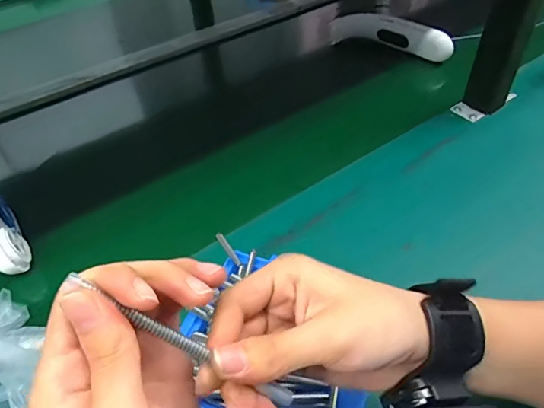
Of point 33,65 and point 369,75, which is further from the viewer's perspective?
point 33,65

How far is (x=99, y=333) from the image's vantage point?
0.160 metres

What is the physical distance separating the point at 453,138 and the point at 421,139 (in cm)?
4.4

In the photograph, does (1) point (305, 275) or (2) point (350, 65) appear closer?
(1) point (305, 275)

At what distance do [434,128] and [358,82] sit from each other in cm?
28.2

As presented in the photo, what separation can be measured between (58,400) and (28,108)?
0.653 meters

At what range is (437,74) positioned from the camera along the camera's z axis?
709mm

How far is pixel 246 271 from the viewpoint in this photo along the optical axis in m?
0.354

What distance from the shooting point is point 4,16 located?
43.32 inches

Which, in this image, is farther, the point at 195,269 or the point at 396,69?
the point at 396,69

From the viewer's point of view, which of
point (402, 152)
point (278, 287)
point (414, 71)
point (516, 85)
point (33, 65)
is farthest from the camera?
point (33, 65)

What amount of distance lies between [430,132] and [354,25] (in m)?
0.273

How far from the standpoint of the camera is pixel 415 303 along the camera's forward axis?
0.729ft

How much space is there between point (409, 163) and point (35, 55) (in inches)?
60.61

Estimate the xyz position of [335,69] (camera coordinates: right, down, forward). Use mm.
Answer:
(125, -263, 823)

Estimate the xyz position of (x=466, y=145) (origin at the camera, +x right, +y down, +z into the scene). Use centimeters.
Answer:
(25.9, -7.8, 55.5)

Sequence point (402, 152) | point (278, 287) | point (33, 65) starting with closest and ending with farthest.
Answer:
1. point (278, 287)
2. point (402, 152)
3. point (33, 65)

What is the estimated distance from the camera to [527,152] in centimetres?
52.9

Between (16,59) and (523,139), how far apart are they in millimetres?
1641

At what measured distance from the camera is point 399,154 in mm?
546

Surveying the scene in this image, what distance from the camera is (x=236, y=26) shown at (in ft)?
2.777

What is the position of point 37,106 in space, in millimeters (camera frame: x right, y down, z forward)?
(-376, -157, 701)

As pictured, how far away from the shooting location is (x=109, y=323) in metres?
0.162
